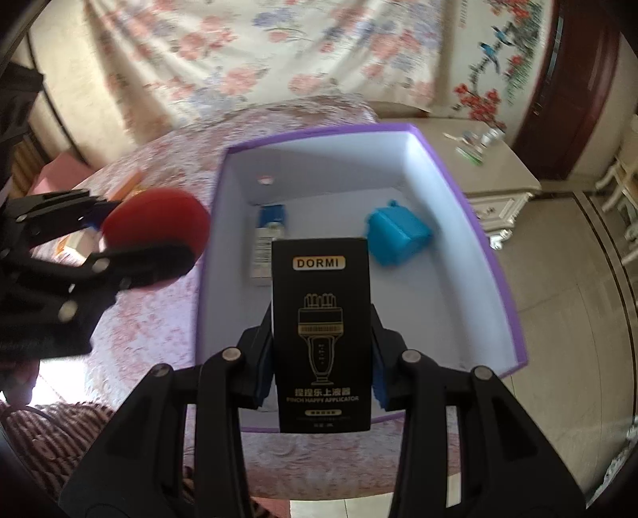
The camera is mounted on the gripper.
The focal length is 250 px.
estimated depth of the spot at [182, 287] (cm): 33
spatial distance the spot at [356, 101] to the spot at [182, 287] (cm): 58
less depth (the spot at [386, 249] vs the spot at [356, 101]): spot at [386, 249]
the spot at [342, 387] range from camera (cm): 9
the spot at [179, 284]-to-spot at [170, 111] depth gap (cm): 34
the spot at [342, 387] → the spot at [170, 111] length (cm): 101
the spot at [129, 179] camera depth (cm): 46
